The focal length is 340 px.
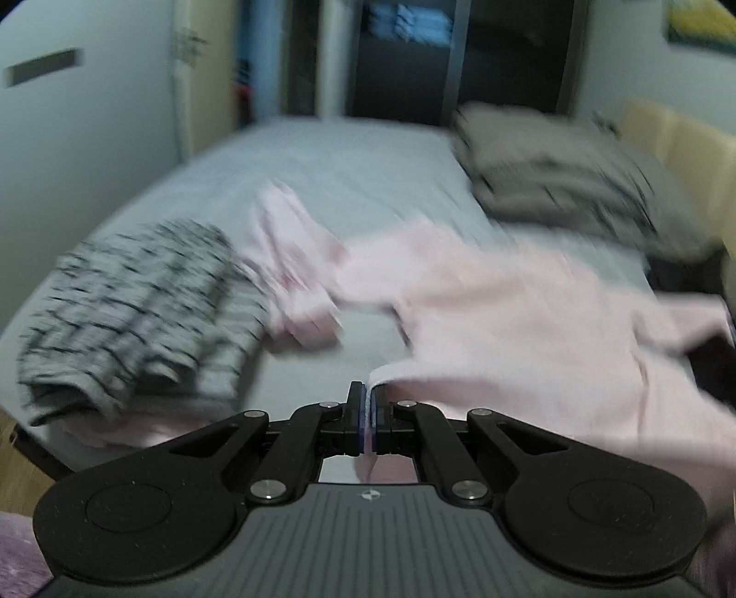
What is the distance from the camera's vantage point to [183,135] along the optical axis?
69.36 inches

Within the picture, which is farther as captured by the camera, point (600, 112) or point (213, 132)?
point (213, 132)

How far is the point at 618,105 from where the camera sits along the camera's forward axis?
1459mm

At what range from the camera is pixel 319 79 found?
7.058ft

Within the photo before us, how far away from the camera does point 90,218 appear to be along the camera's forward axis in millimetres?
1201

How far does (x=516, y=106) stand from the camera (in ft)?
7.04

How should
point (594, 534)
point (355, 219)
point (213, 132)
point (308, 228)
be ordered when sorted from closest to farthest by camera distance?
point (594, 534)
point (308, 228)
point (355, 219)
point (213, 132)

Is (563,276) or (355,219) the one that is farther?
(355,219)

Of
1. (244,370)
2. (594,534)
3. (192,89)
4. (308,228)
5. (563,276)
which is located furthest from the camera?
(192,89)

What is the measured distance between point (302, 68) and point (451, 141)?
131.66 inches

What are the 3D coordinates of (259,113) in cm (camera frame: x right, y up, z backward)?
(-124.2, 217.8, -326.5)

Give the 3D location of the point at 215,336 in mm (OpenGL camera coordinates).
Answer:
(-140, -27, -288)

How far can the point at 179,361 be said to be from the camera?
0.24 m

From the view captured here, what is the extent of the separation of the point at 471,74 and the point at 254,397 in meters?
2.65

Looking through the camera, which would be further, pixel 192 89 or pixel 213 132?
pixel 213 132

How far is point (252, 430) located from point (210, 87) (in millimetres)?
2631

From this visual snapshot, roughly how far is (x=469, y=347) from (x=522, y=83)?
261.9 cm

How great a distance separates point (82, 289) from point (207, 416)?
0.671 ft

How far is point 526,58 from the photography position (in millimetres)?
1886

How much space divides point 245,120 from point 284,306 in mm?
3816

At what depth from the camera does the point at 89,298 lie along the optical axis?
0.26m

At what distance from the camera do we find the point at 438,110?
2259 mm

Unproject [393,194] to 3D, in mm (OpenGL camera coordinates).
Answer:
(58, 273, -797)
